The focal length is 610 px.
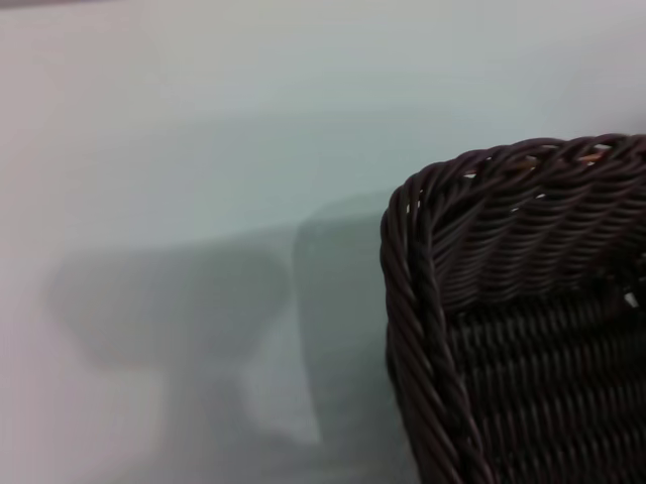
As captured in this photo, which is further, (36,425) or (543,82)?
(543,82)

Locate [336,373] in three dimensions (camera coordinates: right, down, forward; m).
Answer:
(0.009, 0.058, 0.275)

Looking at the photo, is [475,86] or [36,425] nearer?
[36,425]

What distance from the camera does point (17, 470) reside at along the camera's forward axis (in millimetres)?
234

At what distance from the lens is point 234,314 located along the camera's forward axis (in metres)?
0.276

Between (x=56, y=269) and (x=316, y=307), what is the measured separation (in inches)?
4.52

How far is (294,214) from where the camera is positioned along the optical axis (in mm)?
300

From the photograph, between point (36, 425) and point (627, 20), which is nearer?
point (36, 425)

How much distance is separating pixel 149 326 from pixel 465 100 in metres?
0.215

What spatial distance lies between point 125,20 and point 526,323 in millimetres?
250

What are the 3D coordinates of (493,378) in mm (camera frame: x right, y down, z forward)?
(77, 59, 270)

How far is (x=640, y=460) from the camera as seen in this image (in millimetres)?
269

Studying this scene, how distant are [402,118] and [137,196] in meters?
0.147

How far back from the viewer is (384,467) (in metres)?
0.264

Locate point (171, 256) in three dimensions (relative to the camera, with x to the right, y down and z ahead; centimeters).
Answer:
(-6.6, 0.5, 28.0)

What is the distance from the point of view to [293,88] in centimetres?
32.9

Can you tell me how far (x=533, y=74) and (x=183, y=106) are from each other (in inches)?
8.23

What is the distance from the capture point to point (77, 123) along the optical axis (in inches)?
11.55

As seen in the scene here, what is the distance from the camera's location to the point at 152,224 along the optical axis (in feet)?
0.928

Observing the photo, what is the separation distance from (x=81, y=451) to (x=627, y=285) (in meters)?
0.255

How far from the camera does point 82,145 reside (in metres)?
0.289
